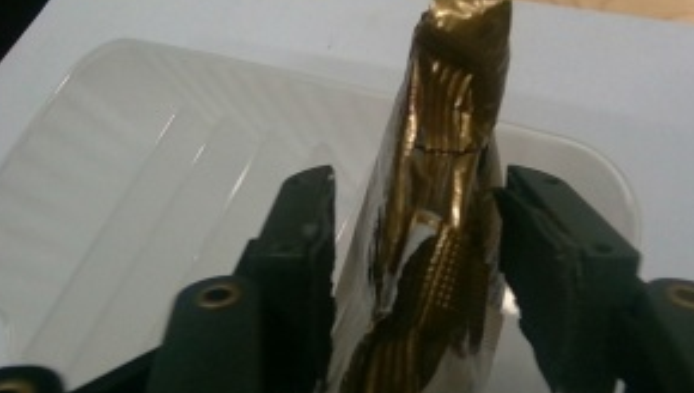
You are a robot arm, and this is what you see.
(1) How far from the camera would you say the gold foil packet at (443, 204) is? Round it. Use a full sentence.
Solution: Seen from the camera, the gold foil packet at (443, 204) lies at a depth of 8 cm.
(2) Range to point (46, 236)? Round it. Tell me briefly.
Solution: The range from the camera to point (46, 236) is 24 cm.
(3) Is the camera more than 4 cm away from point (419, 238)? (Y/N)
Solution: Y
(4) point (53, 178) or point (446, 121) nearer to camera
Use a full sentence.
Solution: Of point (53, 178) and point (446, 121), the shallower in depth is point (446, 121).
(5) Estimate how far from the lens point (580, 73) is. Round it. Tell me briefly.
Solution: Along the camera's viewing axis, point (580, 73) is 25 cm out.
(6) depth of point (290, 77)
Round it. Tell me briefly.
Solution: Point (290, 77) appears at a camera distance of 19 cm.
